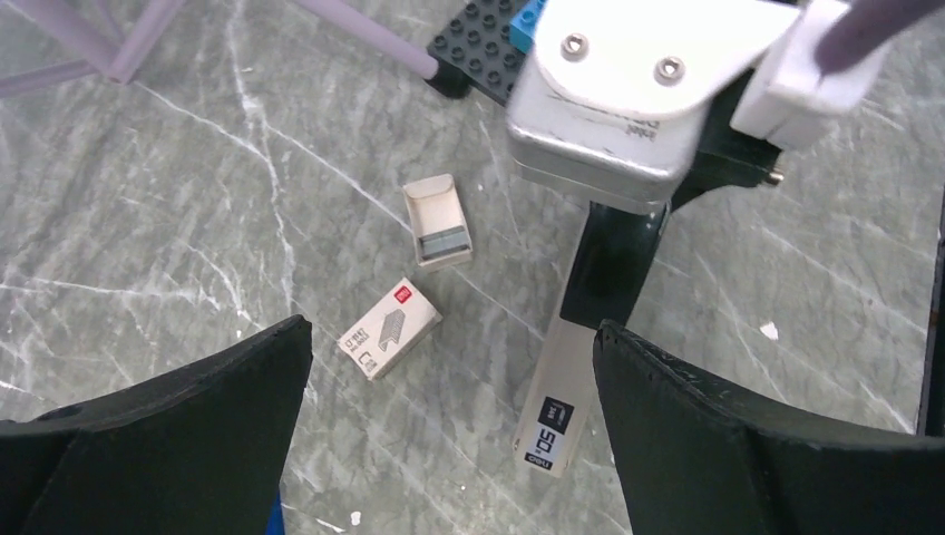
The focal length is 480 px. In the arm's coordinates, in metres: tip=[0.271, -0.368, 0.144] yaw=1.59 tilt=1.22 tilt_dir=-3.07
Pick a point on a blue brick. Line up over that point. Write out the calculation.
Blue brick: pixel (516, 36)
Going straight down, the gripper lands at: (493, 374)
Offset right in the picture ≈ 0.018 m
Offset up in the picture ≈ 0.204 m
Picture right, in the arm's axes = (cos(yaw), sin(yaw)) = (cos(1.59), sin(1.59)) = (-0.019, 1.000)
Picture up, in the arm's axes = (-sin(yaw), cos(yaw)) = (-1.000, -0.019)
Move = offset right · picture right + offset up · picture up = 0.018 · (-0.019, 1.000) + 0.204 · (-1.000, -0.019) = (-0.204, 0.014) m
Goal = tip + move = (0.271, -0.368) + (-0.204, 0.014) = (0.067, -0.354) m
Length of the move = √((-0.204)² + 0.014²) = 0.204 m
Lined up before moving (within 0.02 m)? 0.204 ≥ 0.02, so no
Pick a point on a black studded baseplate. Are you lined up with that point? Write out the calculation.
Black studded baseplate: pixel (470, 45)
Going straight down, the gripper lands at: (493, 374)
Offset right in the picture ≈ -0.013 m
Offset up in the picture ≈ 0.215 m
Picture right, in the arm's axes = (cos(yaw), sin(yaw)) = (cos(1.59), sin(1.59)) = (-0.019, 1.000)
Picture up, in the arm's axes = (-sin(yaw), cos(yaw)) = (-1.000, -0.019)
Move = offset right · picture right + offset up · picture up = -0.013 · (-0.019, 1.000) + 0.215 · (-1.000, -0.019) = (-0.215, -0.017) m
Goal = tip + move = (0.271, -0.368) + (-0.215, -0.017) = (0.056, -0.385) m
Length of the move = √((-0.215)² + (-0.017)²) = 0.216 m
Lined up (within 0.02 m)? 0.216 ≥ 0.02, so no
